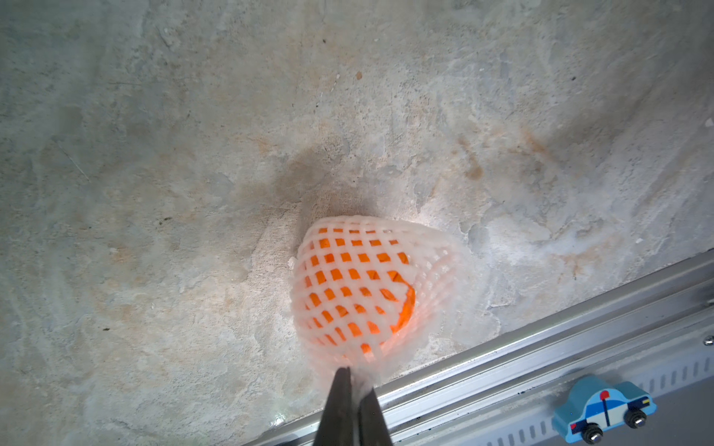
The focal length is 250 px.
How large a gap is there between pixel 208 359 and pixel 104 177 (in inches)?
5.22

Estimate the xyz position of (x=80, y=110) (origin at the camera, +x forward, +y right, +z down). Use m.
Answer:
(0.133, -0.142, -0.062)

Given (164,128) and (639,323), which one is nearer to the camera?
(164,128)

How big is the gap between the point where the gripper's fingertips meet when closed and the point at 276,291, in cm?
9.7

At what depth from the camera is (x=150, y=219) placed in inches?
6.05

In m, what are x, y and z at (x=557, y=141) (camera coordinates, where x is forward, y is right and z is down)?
(0.165, 0.140, -0.058)

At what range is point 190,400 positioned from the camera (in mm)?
198

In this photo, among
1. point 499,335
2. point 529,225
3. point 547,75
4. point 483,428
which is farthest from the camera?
point 483,428

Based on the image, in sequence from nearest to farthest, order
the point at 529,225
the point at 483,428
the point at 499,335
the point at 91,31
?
the point at 91,31, the point at 529,225, the point at 499,335, the point at 483,428

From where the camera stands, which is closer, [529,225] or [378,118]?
[378,118]

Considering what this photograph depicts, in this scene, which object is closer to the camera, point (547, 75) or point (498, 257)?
point (547, 75)

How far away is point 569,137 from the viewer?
165 mm

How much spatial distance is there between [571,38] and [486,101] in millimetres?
57

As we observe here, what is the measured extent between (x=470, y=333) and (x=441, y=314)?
0.112 feet

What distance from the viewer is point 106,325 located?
0.563ft

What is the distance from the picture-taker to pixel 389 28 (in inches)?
5.38

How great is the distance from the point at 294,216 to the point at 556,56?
0.605 ft

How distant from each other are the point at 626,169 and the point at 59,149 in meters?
0.358

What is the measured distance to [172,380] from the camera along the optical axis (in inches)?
7.49

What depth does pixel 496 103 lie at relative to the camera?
154 mm

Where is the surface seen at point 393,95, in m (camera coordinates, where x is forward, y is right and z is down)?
(0.147, 0.027, -0.077)

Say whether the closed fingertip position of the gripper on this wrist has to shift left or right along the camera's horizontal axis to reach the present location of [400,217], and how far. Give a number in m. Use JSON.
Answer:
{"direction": "right", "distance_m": 0.036}

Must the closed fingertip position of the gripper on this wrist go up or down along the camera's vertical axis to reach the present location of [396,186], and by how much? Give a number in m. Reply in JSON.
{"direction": "up", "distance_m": 0.080}

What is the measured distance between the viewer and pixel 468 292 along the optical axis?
194 millimetres

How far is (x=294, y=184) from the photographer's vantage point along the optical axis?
0.156 metres

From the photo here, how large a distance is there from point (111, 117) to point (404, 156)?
16.6 cm

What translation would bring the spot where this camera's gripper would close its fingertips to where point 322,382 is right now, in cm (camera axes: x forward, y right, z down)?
(11.1, -2.0, 6.4)
